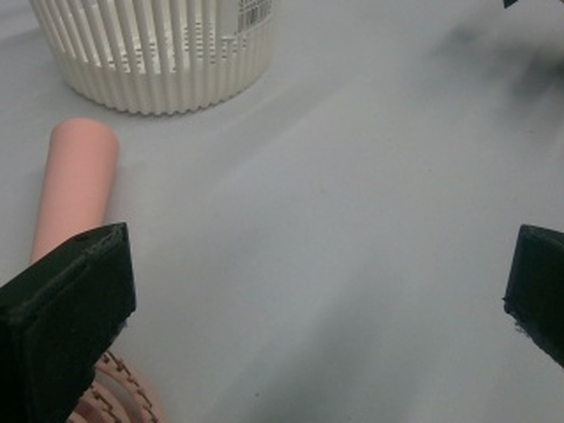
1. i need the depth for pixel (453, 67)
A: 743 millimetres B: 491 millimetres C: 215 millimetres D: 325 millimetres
D: 325 millimetres
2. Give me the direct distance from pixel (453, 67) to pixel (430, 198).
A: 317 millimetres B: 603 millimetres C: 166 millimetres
C: 166 millimetres
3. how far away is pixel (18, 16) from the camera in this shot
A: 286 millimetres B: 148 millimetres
A: 286 millimetres
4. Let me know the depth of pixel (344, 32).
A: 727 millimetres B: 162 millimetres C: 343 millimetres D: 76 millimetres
C: 343 millimetres
